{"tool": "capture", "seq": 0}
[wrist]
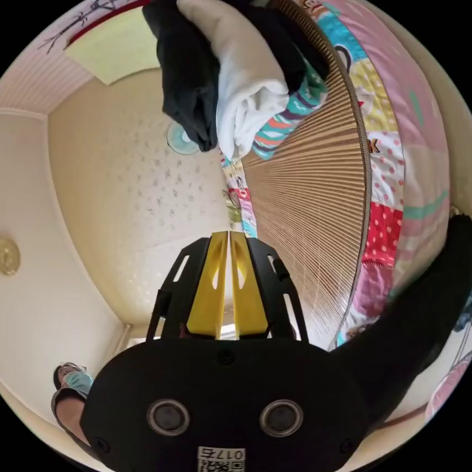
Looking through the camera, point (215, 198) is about 4.9 feet away.
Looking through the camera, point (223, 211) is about 5.1 feet away.
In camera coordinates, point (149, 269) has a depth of 5.6 feet.
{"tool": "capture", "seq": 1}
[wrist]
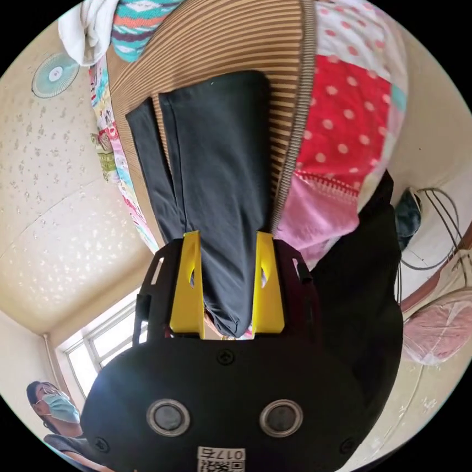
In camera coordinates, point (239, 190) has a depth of 0.6 feet.
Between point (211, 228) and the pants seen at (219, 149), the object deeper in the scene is point (211, 228).
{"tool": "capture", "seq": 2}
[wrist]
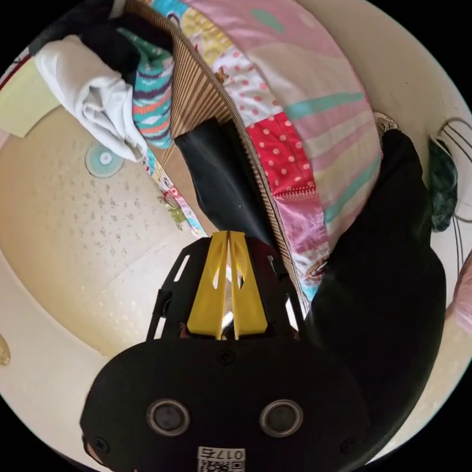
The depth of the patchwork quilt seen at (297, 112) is 0.4 feet.
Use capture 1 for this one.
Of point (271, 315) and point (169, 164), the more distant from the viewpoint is point (169, 164).
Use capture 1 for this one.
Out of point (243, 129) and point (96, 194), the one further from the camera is point (96, 194).
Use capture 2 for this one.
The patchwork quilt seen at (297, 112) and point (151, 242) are 5.2 feet apart.
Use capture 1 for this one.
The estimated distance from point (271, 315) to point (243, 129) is 0.5 feet.
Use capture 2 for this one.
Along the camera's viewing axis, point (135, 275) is 4.6 feet out.
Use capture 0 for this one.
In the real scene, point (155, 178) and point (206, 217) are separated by 2.2 feet, point to point.
